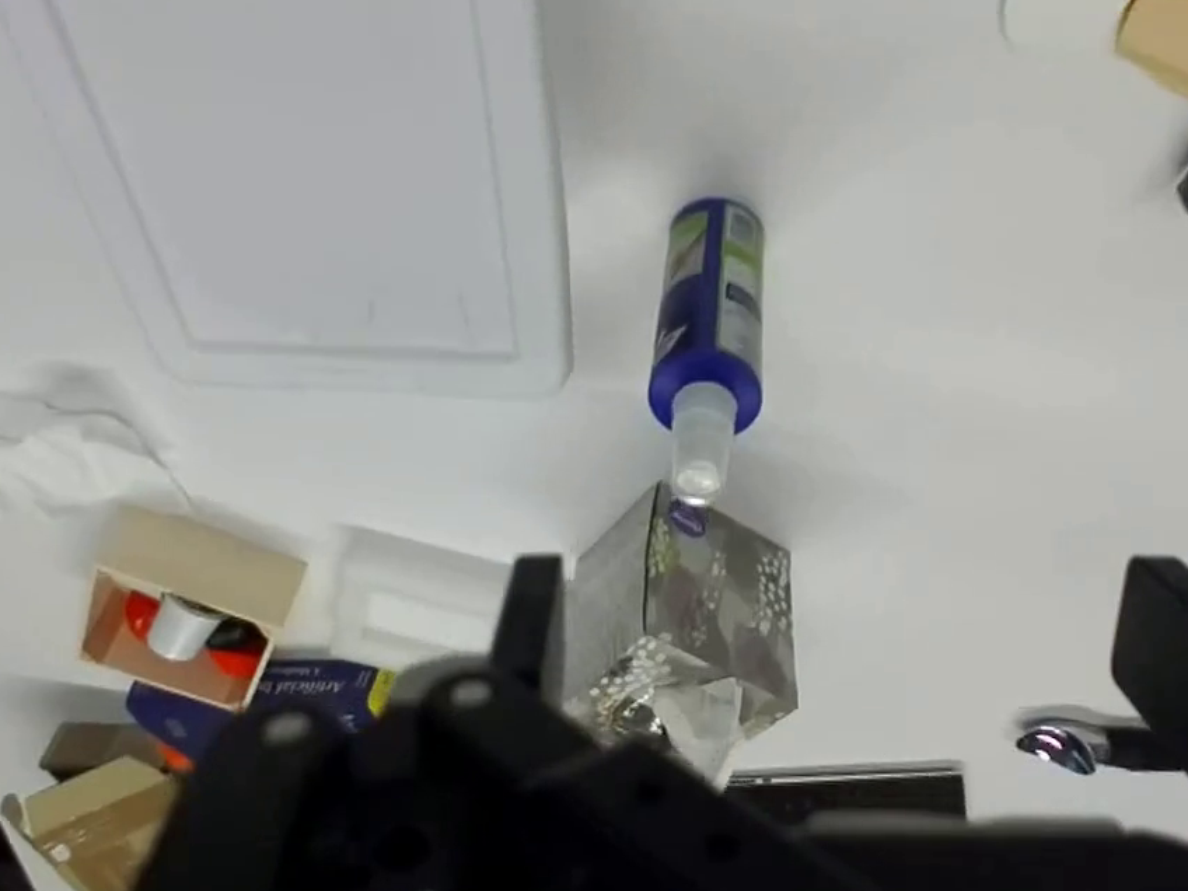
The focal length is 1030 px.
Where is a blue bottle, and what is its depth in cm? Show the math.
Position in the image: (709, 324)
Endpoints: (655, 351), (760, 352)
Size in the image = √((760 - 655)² + (352 - 351)²) = 105 px
Real size ≈ 4.6 cm
Distance from the camera = focal length × real size / size in the image = 1030 × 4.6 / 105 = 45.1 cm
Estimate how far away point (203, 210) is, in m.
0.429
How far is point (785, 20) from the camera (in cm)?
46.9
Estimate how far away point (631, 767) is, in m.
0.095
